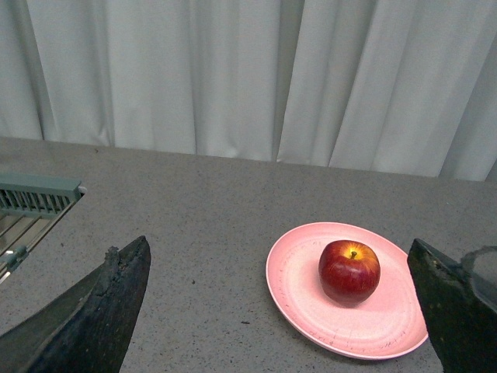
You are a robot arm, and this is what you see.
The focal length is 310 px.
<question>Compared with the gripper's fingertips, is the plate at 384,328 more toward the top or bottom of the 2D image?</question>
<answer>bottom</answer>
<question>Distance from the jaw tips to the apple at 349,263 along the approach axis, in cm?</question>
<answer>21 cm</answer>
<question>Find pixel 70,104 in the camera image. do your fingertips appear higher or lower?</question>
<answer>lower</answer>
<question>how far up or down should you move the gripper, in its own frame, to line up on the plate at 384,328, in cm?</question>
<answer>down by 28 cm</answer>
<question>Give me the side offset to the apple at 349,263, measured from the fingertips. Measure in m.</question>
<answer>right by 0.12 m</answer>
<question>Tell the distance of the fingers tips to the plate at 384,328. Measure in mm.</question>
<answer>369 mm</answer>
